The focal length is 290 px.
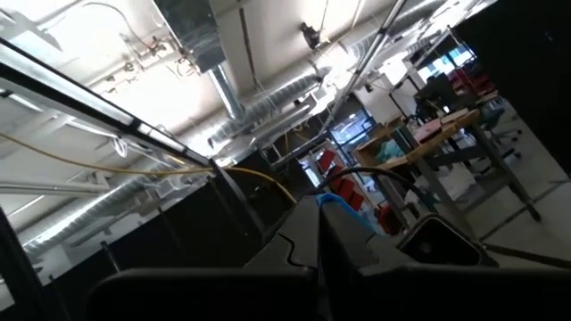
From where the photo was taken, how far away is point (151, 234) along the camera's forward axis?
2433 mm

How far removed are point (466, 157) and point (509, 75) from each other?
0.863 metres

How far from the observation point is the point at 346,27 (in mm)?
4666

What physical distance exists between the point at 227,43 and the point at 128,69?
49.61 inches

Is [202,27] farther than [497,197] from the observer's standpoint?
No

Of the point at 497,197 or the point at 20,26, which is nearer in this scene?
the point at 20,26

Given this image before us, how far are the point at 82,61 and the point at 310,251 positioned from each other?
3.009 metres

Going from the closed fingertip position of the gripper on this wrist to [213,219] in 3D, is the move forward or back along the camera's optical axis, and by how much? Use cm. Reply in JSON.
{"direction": "forward", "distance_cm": 233.9}

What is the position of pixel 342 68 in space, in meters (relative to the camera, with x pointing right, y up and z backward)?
(0.970, 1.680, -5.100)

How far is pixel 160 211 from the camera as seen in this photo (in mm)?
2508

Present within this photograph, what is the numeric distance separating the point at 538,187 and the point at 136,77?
3992 millimetres

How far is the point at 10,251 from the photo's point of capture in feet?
1.732

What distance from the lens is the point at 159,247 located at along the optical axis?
2.388 meters

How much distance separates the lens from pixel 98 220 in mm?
4633

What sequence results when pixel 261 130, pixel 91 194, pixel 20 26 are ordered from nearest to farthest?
pixel 20 26 < pixel 91 194 < pixel 261 130

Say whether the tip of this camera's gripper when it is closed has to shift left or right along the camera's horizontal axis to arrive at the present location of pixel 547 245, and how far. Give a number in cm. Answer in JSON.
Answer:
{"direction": "right", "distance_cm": 176.3}

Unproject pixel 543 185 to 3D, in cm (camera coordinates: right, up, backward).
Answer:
(241.0, -21.6, -267.5)

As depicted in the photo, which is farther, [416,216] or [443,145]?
[416,216]

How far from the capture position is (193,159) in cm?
361.2

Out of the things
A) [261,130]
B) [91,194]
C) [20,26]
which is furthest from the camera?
[261,130]

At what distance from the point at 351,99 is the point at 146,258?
14.720 feet

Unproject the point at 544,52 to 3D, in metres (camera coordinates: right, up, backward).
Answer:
(2.348, 1.012, -2.600)

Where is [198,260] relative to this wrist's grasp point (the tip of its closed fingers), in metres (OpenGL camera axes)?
(-0.738, -0.783, -2.237)

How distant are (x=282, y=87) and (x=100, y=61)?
2.842 metres

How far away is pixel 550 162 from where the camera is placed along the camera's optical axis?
9.942ft

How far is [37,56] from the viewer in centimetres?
212.5

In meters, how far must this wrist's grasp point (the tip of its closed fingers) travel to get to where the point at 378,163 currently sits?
3.001
